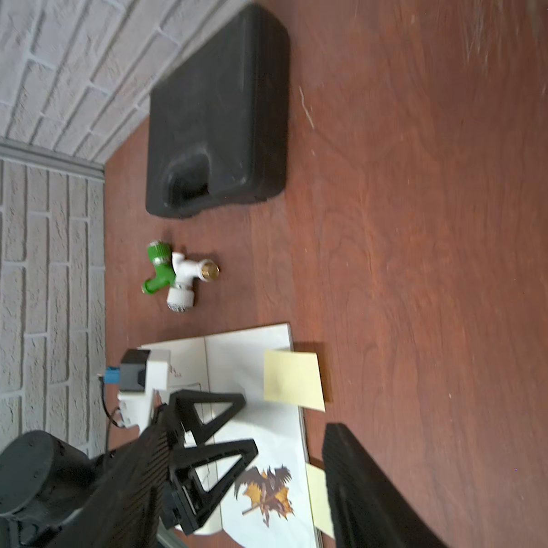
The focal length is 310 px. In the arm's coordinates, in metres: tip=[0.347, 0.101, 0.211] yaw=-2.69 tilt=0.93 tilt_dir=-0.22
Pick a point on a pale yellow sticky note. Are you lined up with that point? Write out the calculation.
Pale yellow sticky note: pixel (293, 385)
Spot straight below the gripper: (444, 353)
Gap right in the image: about -0.145 m
Gap up in the image: about -0.052 m
Image right, in the arm's axes = (cos(yaw), sin(yaw)) = (cos(-2.69), sin(-2.69)) = (-0.900, -0.436)
Image up, in the arm's axes = (-sin(yaw), cos(yaw)) = (0.436, -0.900)
Move = gap right * image right + gap up * image up = -0.145 * (-0.900, -0.436) + (-0.052) * (0.436, -0.900) = (0.108, 0.110) m
Target = tip + move = (0.347, 0.101) + (0.108, 0.110) = (0.455, 0.211) m
Distance to move = sqrt(0.108^2 + 0.110^2) = 0.154 m
Lined up (within 0.02 m)? 0.154 >= 0.02, so no
